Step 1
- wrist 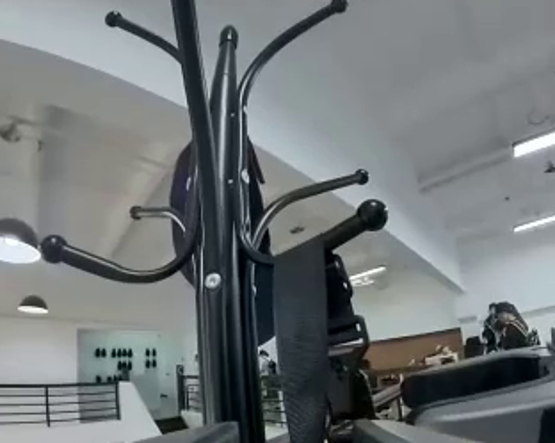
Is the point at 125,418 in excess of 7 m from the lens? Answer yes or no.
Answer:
No.
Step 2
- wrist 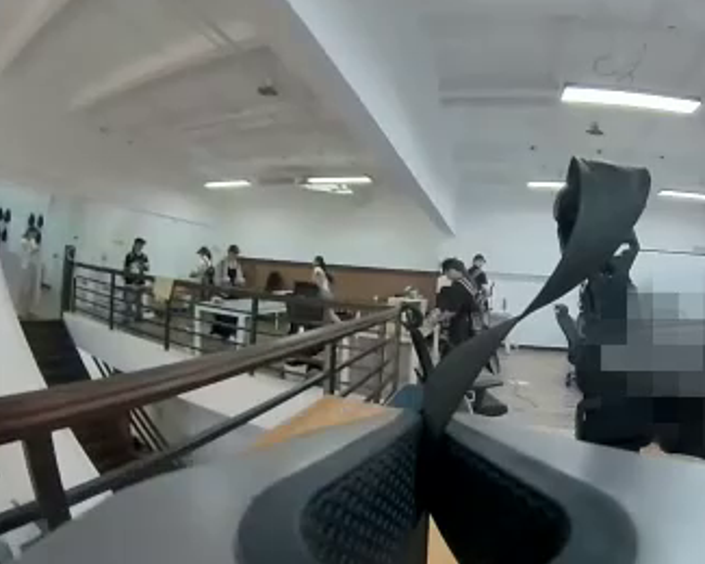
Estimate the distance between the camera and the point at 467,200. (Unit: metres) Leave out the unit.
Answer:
4.97
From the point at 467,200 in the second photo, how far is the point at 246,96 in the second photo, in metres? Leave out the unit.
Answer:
3.57
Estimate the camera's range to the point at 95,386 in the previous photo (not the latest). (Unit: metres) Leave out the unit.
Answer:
3.92
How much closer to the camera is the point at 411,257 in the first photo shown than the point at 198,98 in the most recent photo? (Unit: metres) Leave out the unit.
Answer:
1.07
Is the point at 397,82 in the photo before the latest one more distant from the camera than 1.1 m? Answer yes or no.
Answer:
Yes.
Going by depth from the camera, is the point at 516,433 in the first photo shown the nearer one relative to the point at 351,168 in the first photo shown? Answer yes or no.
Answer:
Yes.
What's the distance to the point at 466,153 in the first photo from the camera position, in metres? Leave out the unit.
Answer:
3.01
